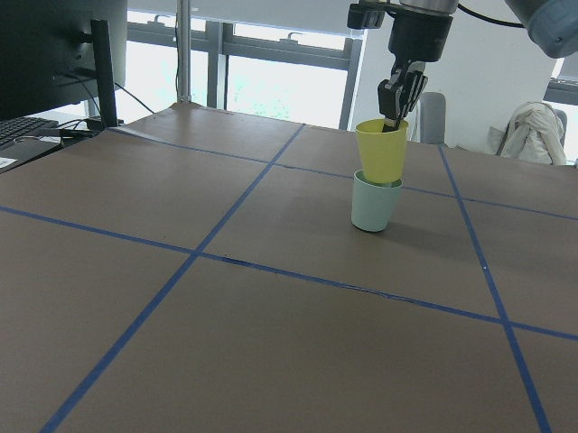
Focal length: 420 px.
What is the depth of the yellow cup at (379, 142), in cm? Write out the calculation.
True size ≈ 9.7 cm
Endpoints: (376, 182), (382, 118)
Size in pixels = √((382 − 376)² + (182 − 118)²) = 64 px
Distance from the camera = focal length × true size ÷ size in pixels = 420 × 9.7 ÷ 64 = 63.7 cm
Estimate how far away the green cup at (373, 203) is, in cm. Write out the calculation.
True size ≈ 6.6 cm
Endpoints: (352, 198), (393, 208)
Size in pixels = √((393 − 352)² + (208 − 198)²) = 42 px
Distance from the camera = focal length × true size ÷ size in pixels = 420 × 6.6 ÷ 42 = 66.0 cm
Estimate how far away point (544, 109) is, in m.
1.799
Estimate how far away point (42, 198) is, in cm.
64.5
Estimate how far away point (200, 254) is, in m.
0.559
